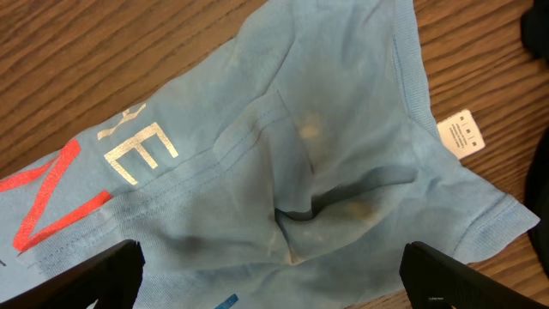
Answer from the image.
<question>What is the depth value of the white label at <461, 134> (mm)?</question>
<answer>~170 mm.</answer>
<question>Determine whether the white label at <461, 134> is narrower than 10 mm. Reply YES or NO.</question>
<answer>NO.</answer>
